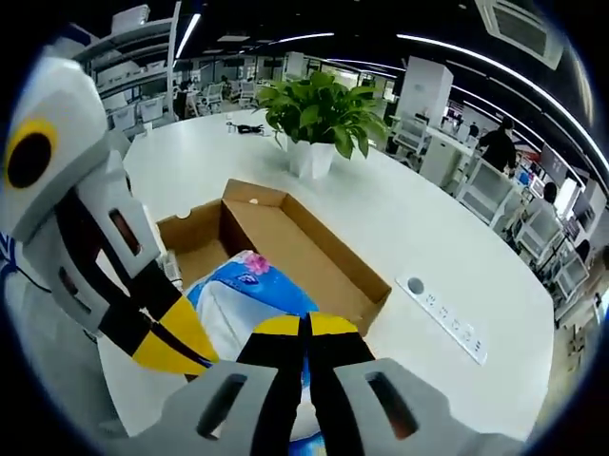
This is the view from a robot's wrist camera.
the spot at 224,106 distance to camera (metres): 4.4
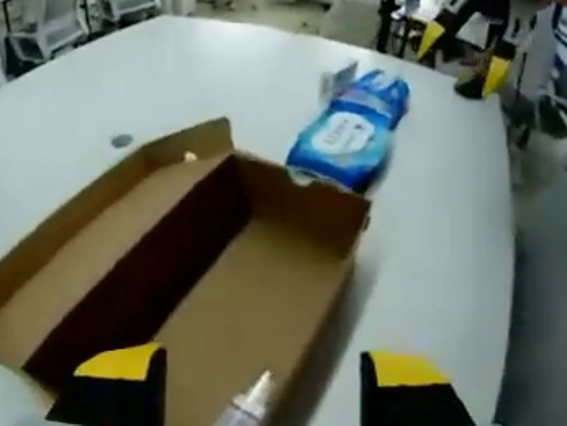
the spot at 172,372 distance to camera (metres): 0.3
